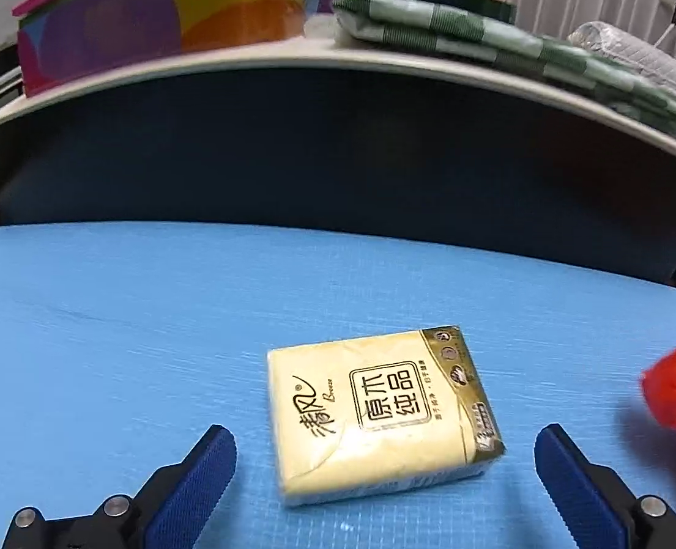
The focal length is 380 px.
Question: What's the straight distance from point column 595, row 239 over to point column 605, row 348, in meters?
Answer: My estimate is 0.070 m.

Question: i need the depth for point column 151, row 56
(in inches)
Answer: Estimated at 7.5 in.

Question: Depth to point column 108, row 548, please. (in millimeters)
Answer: Roughly 49 mm from the viewpoint.

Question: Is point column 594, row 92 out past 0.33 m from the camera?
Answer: No

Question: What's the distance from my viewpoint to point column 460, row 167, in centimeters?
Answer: Around 18.0 cm.

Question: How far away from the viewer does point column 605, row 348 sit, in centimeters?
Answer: 15.7 cm or so.

